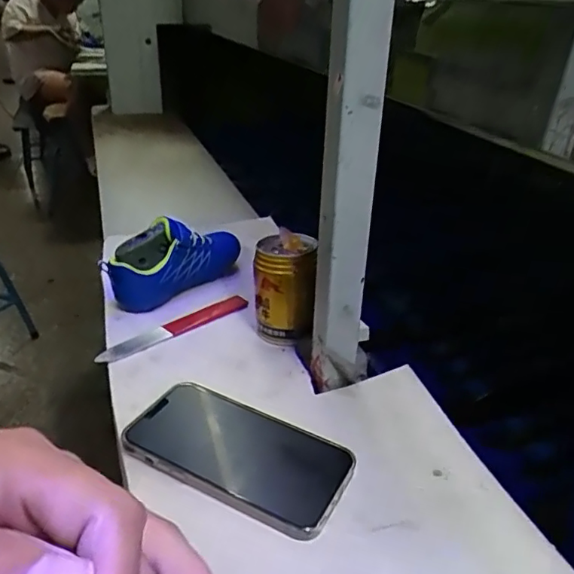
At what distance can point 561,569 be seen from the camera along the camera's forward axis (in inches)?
13.23

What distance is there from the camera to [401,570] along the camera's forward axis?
0.33 m

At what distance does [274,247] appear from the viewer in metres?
0.53

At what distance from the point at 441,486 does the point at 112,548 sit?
0.28 m

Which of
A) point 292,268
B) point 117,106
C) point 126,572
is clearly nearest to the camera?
point 126,572

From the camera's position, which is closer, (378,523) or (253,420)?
(378,523)

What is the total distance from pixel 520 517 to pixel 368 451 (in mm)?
110

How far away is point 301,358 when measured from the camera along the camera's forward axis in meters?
0.51

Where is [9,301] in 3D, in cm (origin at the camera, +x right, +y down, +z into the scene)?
(-89.1, 4.7, 177.2)

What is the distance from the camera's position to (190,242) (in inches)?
23.32

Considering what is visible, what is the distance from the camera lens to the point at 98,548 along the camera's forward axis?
15.9 centimetres

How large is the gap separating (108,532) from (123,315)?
0.43 m

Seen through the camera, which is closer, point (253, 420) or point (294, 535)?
point (294, 535)

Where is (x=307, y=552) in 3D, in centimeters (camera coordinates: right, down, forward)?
(1.3, 16.7, 34.8)

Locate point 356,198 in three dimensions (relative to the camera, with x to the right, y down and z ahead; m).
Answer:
(0.051, -0.064, 0.401)

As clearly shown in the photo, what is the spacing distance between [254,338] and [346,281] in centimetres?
14.5

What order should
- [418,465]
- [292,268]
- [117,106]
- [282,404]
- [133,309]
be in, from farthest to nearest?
[117,106] > [133,309] > [292,268] > [282,404] > [418,465]

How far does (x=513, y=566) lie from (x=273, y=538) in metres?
0.15

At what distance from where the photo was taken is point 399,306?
0.80m

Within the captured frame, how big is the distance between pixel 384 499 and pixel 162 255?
328 mm

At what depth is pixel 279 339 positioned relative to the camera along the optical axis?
1.724ft

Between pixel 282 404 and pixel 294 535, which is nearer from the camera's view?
pixel 294 535

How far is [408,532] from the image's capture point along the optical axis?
358mm
